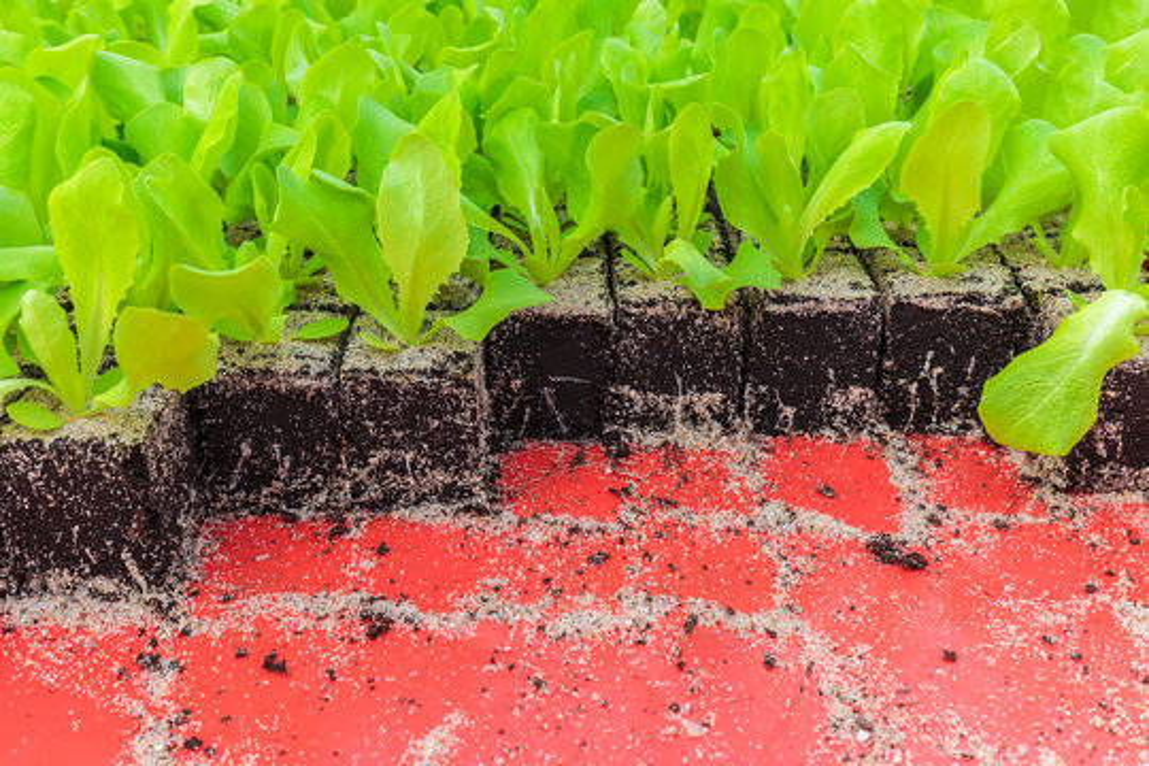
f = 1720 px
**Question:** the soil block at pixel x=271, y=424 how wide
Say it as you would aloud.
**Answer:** thirty-nine millimetres

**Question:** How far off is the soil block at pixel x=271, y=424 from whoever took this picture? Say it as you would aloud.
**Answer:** four hundred fifty-nine millimetres

